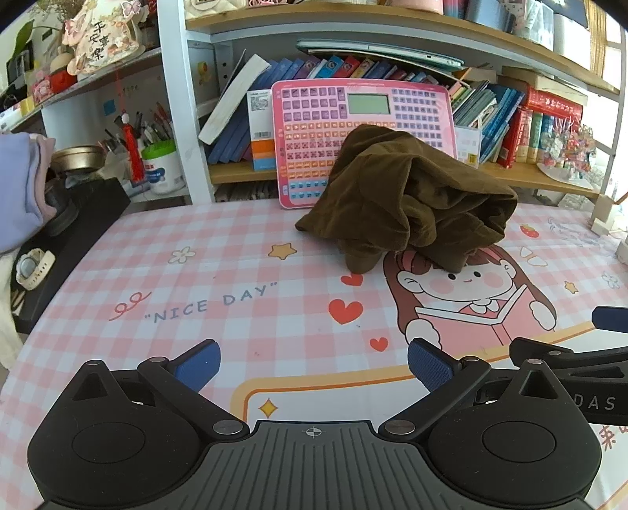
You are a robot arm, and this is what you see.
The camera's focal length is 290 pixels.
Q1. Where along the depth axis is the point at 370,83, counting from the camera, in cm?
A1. About 40.8 cm.

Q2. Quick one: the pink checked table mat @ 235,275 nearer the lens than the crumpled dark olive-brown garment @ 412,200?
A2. nope

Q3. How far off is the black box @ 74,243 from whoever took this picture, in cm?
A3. 36.4 cm or so.

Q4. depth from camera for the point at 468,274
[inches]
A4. It's 12.5 in away.

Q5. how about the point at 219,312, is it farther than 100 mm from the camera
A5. yep

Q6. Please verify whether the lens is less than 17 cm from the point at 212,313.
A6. nope

